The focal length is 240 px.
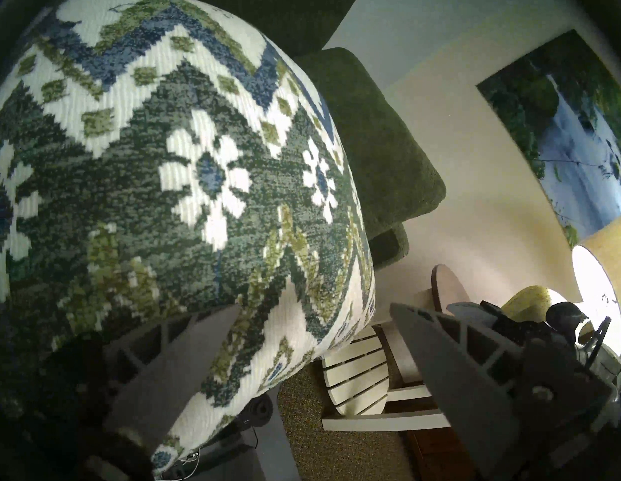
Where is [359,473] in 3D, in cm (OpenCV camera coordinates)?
(21.5, 103.5, 90.2)

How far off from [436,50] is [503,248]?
1.208m

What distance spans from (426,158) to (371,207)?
179mm

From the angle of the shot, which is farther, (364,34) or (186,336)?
(364,34)

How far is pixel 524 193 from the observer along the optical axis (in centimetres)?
104.5

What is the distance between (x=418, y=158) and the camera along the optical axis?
0.468 meters

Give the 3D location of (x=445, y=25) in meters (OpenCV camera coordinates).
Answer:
(0.734, -1.175, 1.063)

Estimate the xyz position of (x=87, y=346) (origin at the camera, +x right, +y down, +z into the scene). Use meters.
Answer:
(-0.057, 0.027, 0.051)

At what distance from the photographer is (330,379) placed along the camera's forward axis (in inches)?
36.15

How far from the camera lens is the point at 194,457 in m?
0.451

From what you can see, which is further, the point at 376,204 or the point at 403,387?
the point at 403,387

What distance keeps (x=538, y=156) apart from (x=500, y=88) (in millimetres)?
418

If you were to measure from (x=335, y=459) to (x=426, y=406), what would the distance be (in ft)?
1.654

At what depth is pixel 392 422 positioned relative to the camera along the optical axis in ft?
2.392

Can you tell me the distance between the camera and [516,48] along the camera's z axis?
0.954 meters

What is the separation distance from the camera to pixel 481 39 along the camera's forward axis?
1.066 meters

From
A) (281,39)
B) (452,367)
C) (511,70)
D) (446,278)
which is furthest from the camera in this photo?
(511,70)

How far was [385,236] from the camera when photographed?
57.1 cm

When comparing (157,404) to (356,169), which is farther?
(356,169)

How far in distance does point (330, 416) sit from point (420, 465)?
77.2cm

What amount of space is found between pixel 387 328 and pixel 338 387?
22.20 inches

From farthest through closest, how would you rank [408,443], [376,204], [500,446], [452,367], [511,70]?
[408,443] → [511,70] → [376,204] → [452,367] → [500,446]

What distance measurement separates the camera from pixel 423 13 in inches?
38.28
